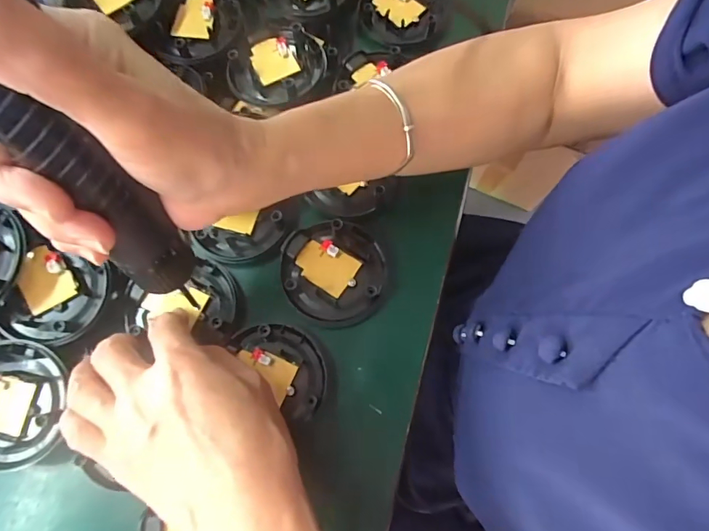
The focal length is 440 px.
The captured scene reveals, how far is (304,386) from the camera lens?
0.874ft

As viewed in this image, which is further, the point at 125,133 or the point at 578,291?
the point at 578,291

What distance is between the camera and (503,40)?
26.7 cm

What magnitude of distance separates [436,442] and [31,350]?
0.31 m

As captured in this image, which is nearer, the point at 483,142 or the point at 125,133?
the point at 125,133

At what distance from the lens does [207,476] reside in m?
0.17

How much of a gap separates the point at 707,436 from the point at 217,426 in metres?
0.17

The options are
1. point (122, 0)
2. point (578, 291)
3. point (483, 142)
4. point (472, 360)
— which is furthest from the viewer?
point (122, 0)

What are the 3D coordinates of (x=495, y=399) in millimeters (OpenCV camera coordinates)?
(68, 65, 213)

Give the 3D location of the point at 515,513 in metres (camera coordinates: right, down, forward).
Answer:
(0.072, 0.111, 0.197)

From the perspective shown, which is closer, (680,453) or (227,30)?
(680,453)

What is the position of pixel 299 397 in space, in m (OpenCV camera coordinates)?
(-0.034, 0.082, 0.266)

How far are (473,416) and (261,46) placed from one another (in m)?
0.29

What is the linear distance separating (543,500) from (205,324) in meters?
0.21

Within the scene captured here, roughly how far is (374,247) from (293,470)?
0.16 meters

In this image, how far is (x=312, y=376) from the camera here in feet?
0.88

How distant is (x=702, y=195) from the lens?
171mm

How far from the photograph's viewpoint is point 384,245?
0.989ft

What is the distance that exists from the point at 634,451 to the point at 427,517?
28.4cm

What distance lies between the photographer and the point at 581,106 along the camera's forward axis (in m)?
0.26

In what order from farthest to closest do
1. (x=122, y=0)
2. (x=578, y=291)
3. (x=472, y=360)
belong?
(x=122, y=0), (x=472, y=360), (x=578, y=291)

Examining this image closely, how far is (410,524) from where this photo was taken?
1.286 ft

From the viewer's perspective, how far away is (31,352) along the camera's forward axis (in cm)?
24.8
